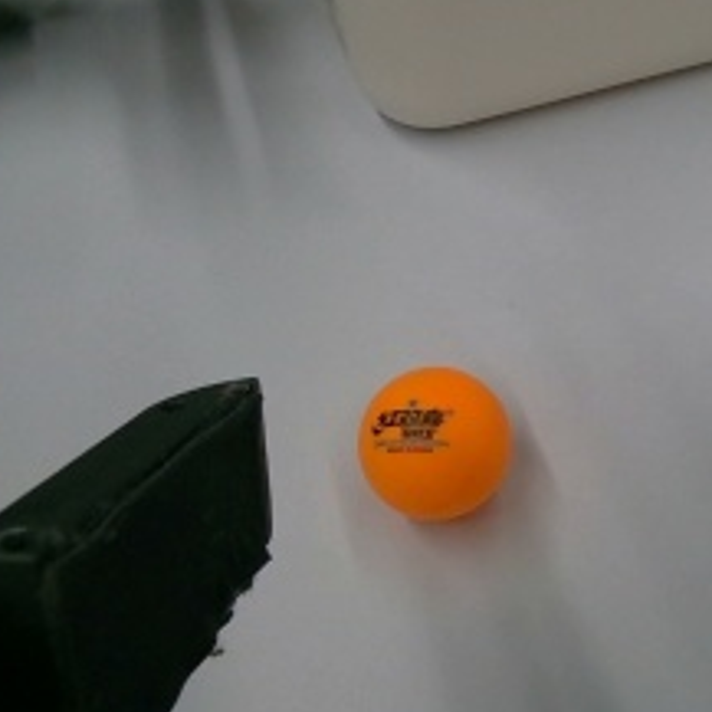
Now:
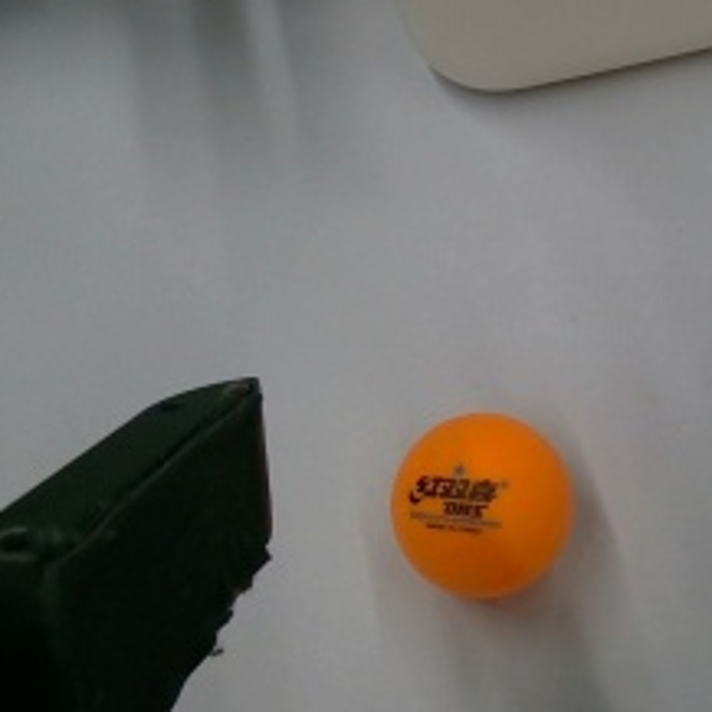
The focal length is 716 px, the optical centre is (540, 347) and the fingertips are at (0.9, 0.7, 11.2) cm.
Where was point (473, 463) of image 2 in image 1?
[425, 399]
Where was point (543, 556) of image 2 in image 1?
[489, 478]
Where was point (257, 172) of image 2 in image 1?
[232, 202]
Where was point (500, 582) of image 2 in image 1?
[452, 498]
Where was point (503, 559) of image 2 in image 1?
[454, 474]
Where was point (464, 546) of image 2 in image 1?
[419, 465]
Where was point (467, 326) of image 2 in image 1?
[419, 316]
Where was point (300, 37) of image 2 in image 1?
[264, 91]
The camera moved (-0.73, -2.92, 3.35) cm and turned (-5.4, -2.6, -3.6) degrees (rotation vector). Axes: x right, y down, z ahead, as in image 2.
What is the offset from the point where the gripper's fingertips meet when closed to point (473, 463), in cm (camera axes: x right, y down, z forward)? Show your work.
Match in image 1: (425, 399)
Lens distortion: small
With the camera's turn undone = (425, 399) rotated by (5.4, 2.6, 3.6) degrees = (457, 325)
Shift in y = 325 − 463 = -138 px
Pixels from centre = 325 − 347 = -22 px
Depth = (focal length × move down − pixels from centre × move ahead) / shift = (716 × (-2.92) − (-22) × 3.35) / (-138) = (-2090.72 − (-73.7)) / (-138) = -2017.02 / (-138) = 14.6 cm
Right of the camera = (x − centre x) × depth / focal length = (473 − 540) × 14.6 / 716 = -1.4 cm
Down from the camera = (y − centre y) × depth / focal length = (463 − 347) × 14.6 / 716 = 2.4 cm
Offset = (right, down, depth) − fingertips = (-1.4, 2.4, 14.6) − (0.9, 0.7, 11.2) = (-2.3, 1.7, 3.4) cm
If I closed now, would that point be between the fingertips? no
